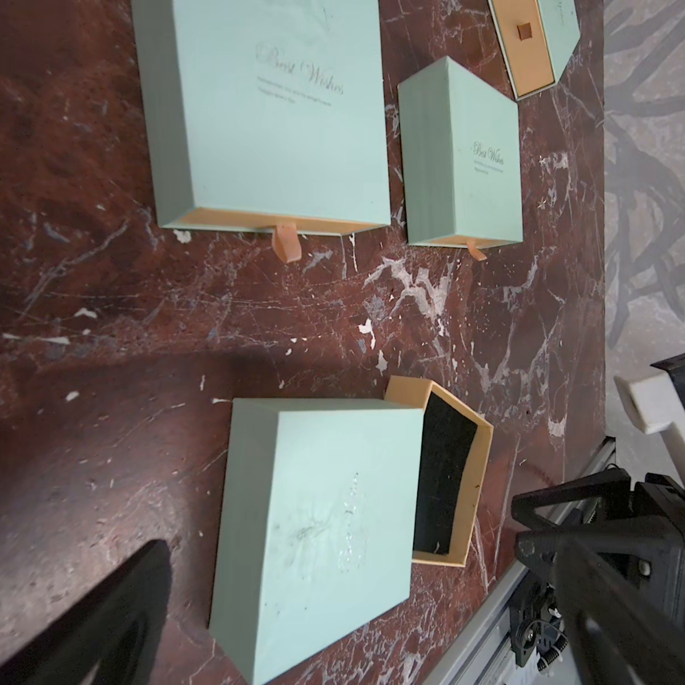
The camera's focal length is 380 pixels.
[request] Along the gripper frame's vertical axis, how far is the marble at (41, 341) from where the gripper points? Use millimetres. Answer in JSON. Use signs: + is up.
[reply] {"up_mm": 34}
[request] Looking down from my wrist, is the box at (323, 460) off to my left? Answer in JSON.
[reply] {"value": true}
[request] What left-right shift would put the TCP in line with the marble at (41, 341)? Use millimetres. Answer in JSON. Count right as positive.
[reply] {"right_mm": -100}
